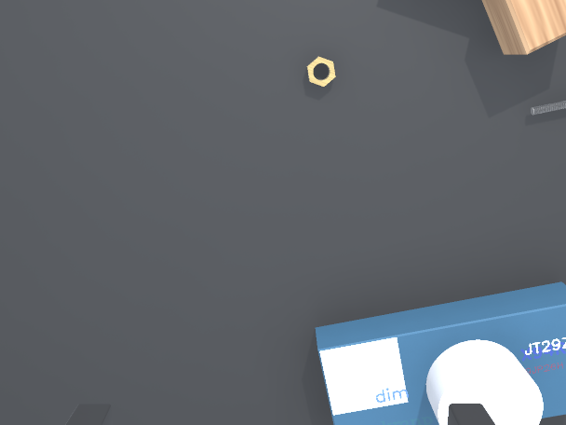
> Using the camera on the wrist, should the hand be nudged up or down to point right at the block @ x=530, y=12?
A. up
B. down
A
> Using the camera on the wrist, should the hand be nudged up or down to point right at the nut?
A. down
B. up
B
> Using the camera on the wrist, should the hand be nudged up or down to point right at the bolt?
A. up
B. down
A
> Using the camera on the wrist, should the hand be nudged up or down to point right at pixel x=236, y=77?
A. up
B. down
A
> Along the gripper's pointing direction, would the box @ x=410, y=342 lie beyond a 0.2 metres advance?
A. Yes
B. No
B
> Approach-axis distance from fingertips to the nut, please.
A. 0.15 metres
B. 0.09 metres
A
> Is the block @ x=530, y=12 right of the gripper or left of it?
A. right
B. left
A
